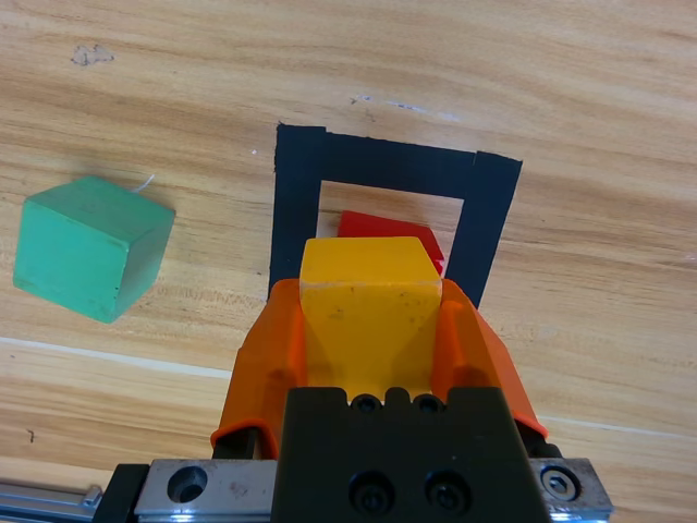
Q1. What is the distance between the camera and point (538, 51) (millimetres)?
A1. 160 mm from the camera.

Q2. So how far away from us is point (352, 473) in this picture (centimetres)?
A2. It's roughly 6.7 cm from the lens.

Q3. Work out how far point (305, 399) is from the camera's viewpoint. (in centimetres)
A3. Roughly 8.1 cm from the viewpoint.

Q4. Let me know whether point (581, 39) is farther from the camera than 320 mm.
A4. no

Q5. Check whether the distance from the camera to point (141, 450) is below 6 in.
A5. no

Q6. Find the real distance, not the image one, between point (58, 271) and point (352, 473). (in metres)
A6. Estimated: 0.151 m.

